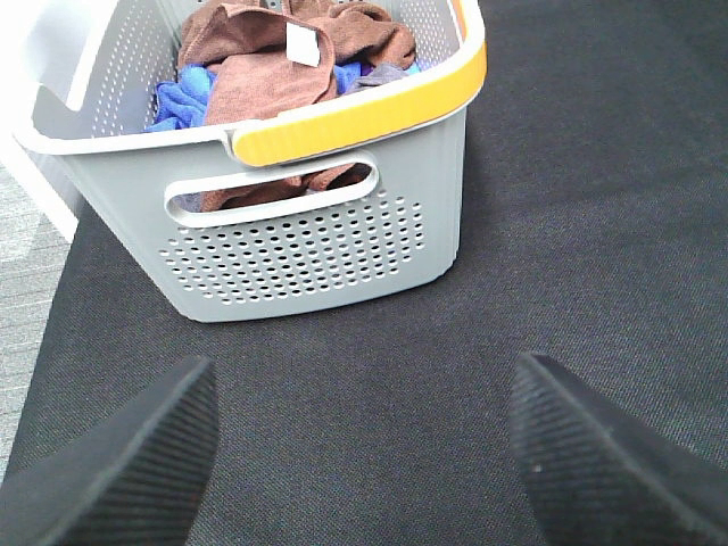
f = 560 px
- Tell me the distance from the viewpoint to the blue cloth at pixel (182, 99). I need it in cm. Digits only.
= 48.9
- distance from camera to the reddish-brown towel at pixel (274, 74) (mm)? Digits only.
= 466
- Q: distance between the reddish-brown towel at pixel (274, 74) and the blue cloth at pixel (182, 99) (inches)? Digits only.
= 3.5
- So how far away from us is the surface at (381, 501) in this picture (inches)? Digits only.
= 13.5
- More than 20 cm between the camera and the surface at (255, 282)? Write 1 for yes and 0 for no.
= 1
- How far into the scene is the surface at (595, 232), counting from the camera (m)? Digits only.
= 0.449
